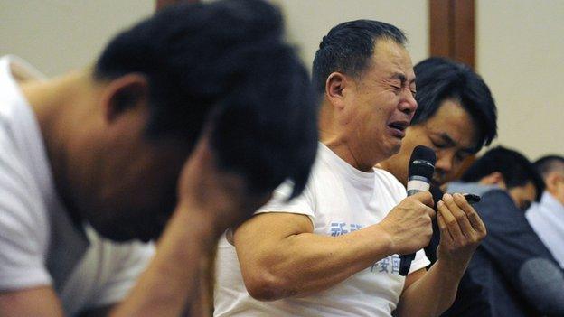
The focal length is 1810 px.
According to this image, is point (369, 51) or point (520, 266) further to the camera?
point (520, 266)

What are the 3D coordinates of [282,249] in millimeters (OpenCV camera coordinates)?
(1, 171, 3389)

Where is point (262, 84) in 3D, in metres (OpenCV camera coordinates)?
(-0.02, -0.07, 1.82)

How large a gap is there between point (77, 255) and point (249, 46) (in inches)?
14.3

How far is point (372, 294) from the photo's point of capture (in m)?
3.69

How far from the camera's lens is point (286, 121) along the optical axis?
5.97ft

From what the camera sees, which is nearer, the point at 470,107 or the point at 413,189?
the point at 413,189

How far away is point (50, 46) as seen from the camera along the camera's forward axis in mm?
8651

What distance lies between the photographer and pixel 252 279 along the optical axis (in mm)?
3385

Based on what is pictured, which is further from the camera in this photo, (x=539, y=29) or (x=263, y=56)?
(x=539, y=29)

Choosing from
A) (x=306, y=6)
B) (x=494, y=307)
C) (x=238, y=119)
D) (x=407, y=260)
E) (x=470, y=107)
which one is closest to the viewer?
(x=238, y=119)

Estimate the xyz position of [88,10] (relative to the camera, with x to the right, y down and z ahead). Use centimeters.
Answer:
(-93, -71, 868)

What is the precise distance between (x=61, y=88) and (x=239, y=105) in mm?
233

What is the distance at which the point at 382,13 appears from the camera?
881 cm

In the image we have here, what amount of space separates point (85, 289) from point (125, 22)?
21.5ft

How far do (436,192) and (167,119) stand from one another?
2761mm

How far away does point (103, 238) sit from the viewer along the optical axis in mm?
2030

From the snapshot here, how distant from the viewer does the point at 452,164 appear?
4643mm

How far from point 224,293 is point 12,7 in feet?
17.2

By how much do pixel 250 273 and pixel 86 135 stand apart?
1556 millimetres

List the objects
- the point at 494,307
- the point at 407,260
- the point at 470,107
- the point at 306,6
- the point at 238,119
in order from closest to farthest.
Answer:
1. the point at 238,119
2. the point at 407,260
3. the point at 470,107
4. the point at 494,307
5. the point at 306,6

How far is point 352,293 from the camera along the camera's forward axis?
3.62m

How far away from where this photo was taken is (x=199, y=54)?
1.81 m
